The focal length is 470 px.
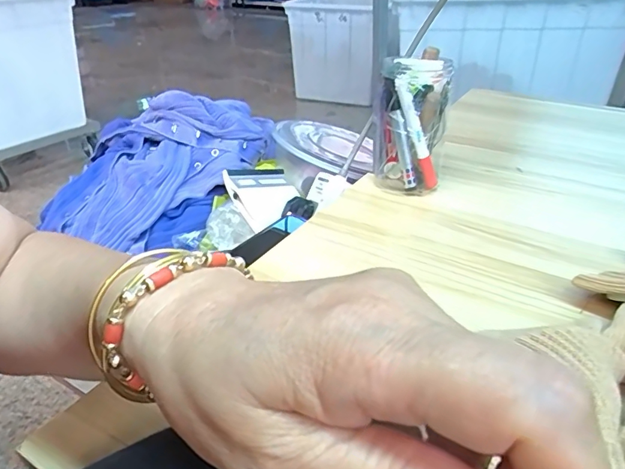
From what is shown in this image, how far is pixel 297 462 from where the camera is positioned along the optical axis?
10.8 cm

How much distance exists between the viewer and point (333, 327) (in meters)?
0.11

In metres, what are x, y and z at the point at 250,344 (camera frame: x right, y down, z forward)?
(-0.015, 0.027, 0.114)

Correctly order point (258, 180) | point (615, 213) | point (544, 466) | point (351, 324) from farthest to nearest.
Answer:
1. point (258, 180)
2. point (615, 213)
3. point (351, 324)
4. point (544, 466)

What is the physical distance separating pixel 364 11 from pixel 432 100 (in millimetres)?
2332

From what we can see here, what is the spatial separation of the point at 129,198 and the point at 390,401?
644mm

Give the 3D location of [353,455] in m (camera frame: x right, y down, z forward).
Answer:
(0.009, 0.050, 0.106)

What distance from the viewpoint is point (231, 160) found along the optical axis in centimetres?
71.0

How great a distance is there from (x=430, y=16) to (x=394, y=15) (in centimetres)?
33.5

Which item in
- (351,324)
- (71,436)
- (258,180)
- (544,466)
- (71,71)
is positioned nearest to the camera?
(544,466)

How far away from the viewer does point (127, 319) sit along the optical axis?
0.519 feet

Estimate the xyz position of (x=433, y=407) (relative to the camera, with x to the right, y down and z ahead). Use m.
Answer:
(0.024, 0.034, 0.092)

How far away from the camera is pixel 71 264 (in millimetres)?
236

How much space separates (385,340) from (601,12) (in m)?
2.01

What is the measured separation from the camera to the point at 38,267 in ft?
0.81

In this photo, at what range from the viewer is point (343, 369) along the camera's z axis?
101mm

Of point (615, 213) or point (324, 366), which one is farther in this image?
point (615, 213)

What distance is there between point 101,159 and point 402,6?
1654 mm

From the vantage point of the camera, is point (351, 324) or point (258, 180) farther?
point (258, 180)

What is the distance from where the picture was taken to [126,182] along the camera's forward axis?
0.67 metres

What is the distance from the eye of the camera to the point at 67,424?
30.4 centimetres

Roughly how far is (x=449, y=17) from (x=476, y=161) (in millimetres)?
1497

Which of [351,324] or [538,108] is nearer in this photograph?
[351,324]
